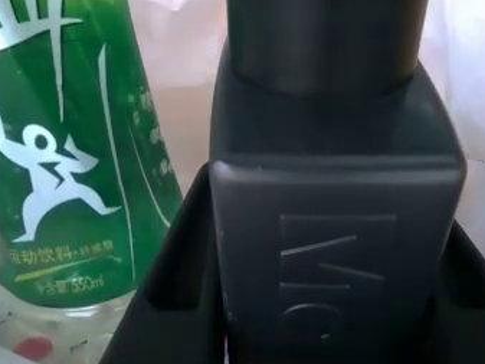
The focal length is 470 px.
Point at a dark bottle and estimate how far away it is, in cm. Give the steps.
Pixel: (340, 166)
Edge pixels: (212, 177), (464, 177)
Size in pixels = 464 - 212 = 252 px
True size: about 3.4 cm
Distance = focal length * true size / size in pixels = 470 * 3.4 / 252 = 6.3 cm
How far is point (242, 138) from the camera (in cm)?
6.4
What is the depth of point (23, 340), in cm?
15.2
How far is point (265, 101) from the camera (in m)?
0.070
